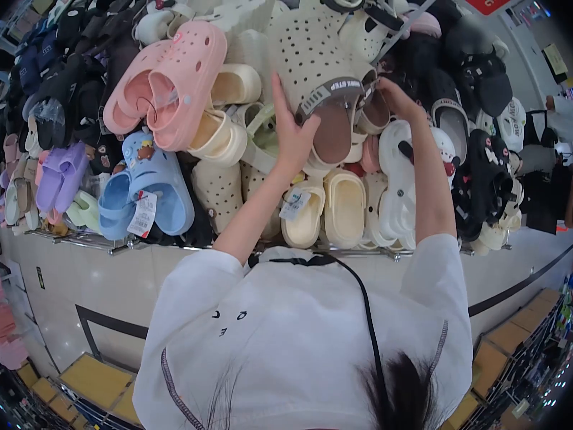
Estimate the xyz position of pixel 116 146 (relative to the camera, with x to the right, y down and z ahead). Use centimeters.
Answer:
(-43.4, -17.9, 42.3)

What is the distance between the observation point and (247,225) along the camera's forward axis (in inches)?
12.59

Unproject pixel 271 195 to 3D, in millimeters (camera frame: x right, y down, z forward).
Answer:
(-22, -29, 324)

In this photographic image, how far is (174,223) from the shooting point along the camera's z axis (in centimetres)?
39.6

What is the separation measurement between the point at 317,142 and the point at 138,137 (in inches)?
14.31

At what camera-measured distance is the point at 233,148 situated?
363 mm

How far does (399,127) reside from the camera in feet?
1.35

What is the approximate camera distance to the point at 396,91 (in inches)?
13.15

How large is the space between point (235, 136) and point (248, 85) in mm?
107

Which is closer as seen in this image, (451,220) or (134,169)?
(451,220)

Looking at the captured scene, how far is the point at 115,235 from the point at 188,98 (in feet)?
1.00

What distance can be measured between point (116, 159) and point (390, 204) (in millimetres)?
670

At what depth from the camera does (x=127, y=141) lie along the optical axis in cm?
36.4

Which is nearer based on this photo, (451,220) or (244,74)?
(451,220)

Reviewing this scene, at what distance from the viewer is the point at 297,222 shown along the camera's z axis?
0.53 meters

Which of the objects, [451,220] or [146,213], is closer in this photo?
[451,220]

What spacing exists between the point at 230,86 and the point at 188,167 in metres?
0.24

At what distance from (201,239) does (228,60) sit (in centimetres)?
41.1

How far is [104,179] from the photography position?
478 mm

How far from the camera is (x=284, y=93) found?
0.944ft

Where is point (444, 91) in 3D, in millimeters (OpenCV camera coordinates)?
(408, -314, 386)
